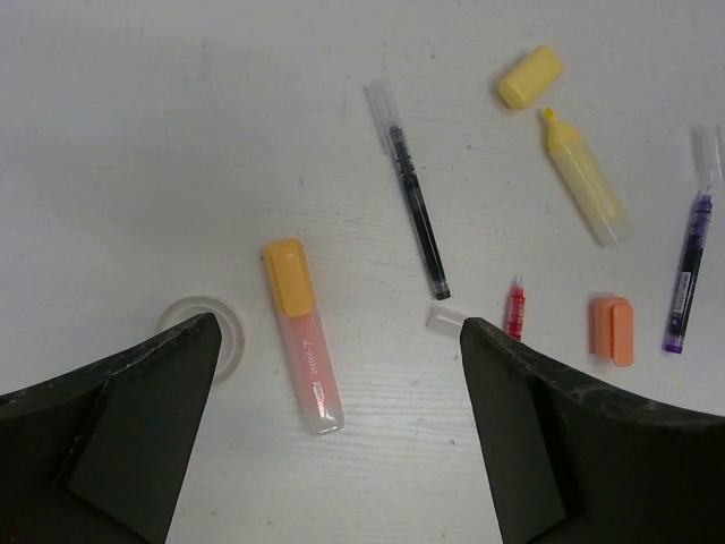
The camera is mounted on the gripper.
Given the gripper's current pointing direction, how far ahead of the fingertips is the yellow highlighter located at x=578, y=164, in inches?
6.3
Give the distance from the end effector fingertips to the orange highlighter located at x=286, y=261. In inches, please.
4.5
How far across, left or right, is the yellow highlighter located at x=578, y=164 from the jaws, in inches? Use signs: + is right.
6.0
